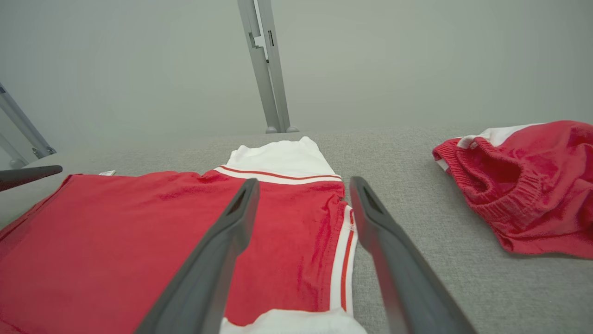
further back: the grey metal post near <262, 65> or the spot at pixel <138, 224>: the grey metal post near <262, 65>
depth at the spot at pixel <462, 296>: 155 millimetres
depth order the spot at pixel <102, 283> vs the spot at pixel <420, 129> - farther: the spot at pixel <420, 129>
the spot at pixel <551, 129> depth: 211 millimetres
depth to the spot at pixel <91, 282>: 195 millimetres
Distance (the grey metal post near <262, 65>, the spot at pixel <91, 282>): 572 millimetres
